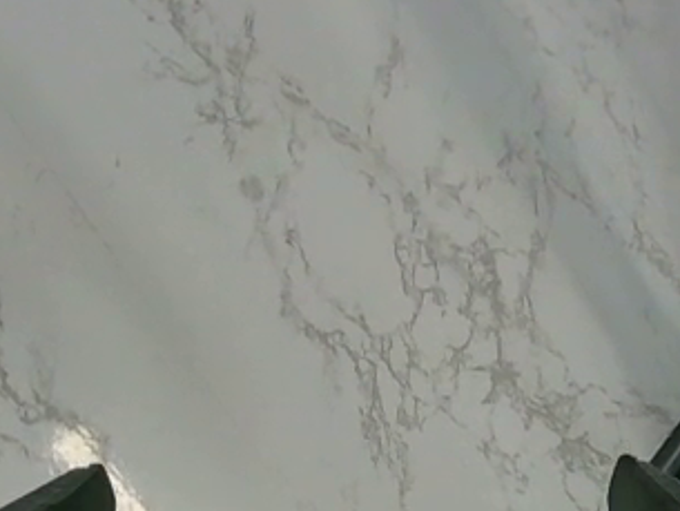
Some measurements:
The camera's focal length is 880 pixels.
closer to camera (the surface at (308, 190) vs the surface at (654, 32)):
the surface at (308, 190)
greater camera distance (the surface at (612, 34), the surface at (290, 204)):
the surface at (612, 34)
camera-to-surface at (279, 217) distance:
45 cm
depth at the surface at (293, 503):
41 cm
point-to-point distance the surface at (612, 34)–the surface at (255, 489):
42 cm
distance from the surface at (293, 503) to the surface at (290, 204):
15 cm
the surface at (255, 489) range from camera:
40 cm
